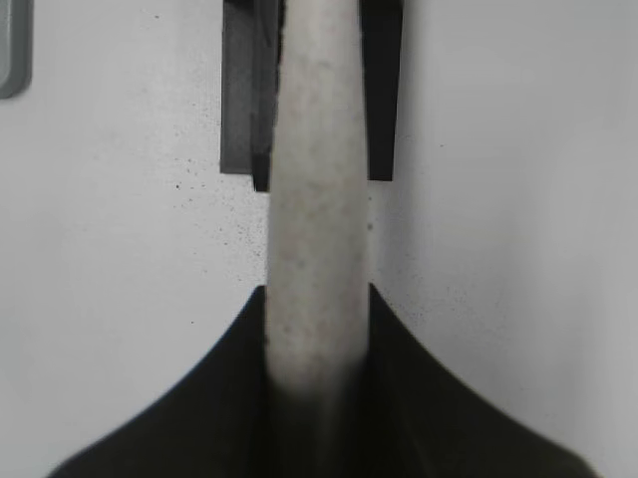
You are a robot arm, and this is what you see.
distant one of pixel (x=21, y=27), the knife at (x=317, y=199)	pixel (x=21, y=27)
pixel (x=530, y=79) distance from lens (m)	0.222
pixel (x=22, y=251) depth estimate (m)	0.230
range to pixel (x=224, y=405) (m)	0.071
